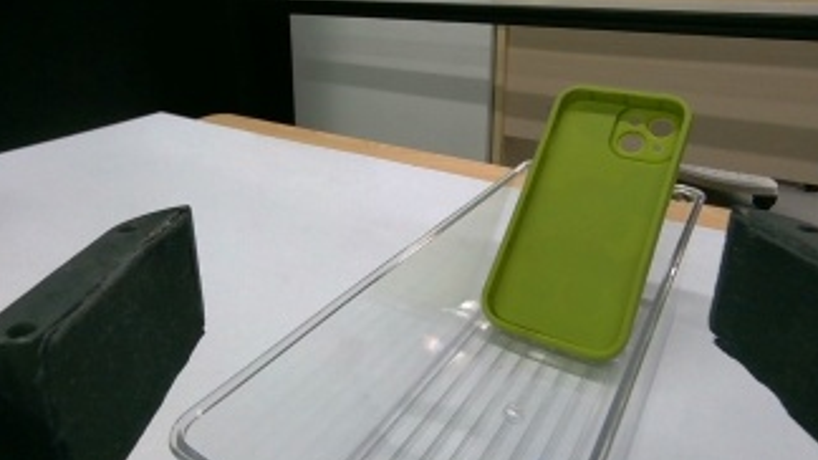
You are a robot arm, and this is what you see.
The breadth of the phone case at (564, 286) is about 0.074 meters.
